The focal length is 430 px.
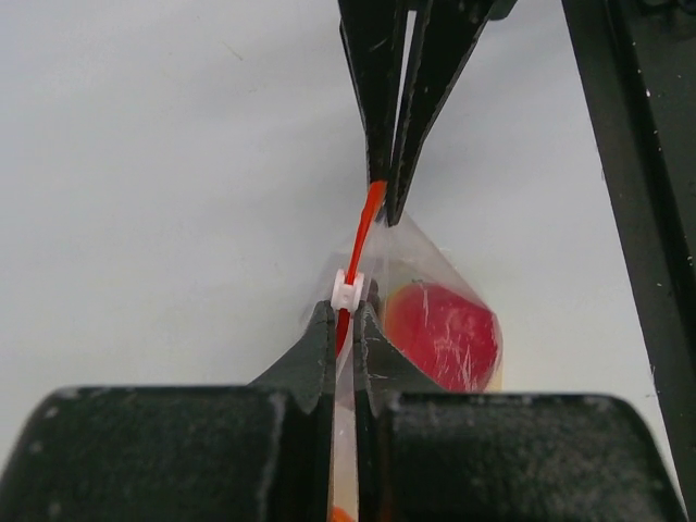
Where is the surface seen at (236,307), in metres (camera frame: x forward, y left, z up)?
(0.386, 0.104, -0.042)

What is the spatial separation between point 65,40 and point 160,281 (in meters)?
0.306

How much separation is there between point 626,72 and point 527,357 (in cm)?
24.9

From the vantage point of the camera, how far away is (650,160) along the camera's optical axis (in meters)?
0.330

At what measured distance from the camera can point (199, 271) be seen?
15.71 inches

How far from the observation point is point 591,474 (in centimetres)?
2.9

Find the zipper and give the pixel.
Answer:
(372,219)

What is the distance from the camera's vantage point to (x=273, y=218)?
1.275ft

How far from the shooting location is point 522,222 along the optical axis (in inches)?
13.39

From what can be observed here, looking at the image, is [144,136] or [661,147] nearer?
[661,147]

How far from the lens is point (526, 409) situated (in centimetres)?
3.2

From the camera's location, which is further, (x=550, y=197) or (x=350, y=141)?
(x=350, y=141)

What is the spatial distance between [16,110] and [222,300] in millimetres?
341

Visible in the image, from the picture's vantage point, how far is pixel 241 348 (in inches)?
14.94

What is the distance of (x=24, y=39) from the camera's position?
1.589ft

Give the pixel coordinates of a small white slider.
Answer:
[348,290]

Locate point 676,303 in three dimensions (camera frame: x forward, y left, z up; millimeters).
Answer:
(315, -248, -33)

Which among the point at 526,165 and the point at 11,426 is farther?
the point at 11,426

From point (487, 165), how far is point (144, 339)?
0.354 meters
